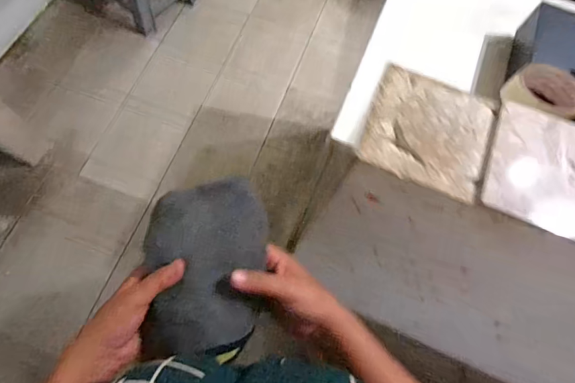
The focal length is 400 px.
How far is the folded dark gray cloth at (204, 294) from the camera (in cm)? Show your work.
Edges: (220, 179), (220, 362)
True size ≈ 18.7 cm
Size in pixels = 362 − 179 = 183 px
Distance = focal length × true size ÷ size in pixels = 400 × 18.7 ÷ 183 = 40.9 cm
